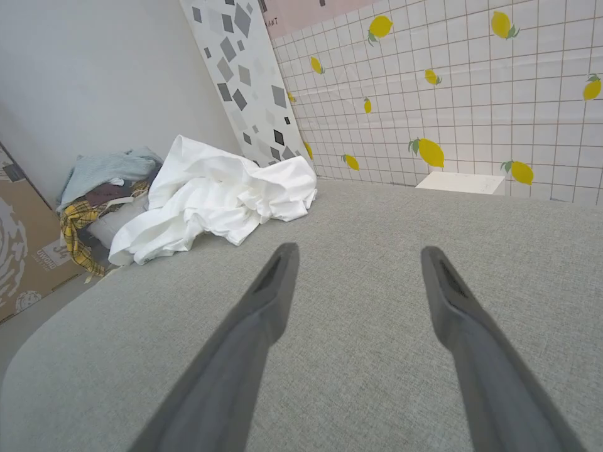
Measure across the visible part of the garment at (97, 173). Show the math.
Real span: about 39.3 cm
Endpoints: (64, 187), (152, 152)
Apparent span = sqrt((152 - 64)^2 + (187 - 152)^2) = 95 px
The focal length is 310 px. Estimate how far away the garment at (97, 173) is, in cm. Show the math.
Distance = focal length * real span / apparent span = 310 * 39.3 / 95 = 128.2 cm
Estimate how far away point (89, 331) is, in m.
0.339
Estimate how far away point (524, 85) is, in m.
0.687
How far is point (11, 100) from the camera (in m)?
1.211
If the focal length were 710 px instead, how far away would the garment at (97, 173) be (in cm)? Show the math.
Distance = focal length * real span / apparent span = 710 * 39.3 / 95 = 293.7 cm
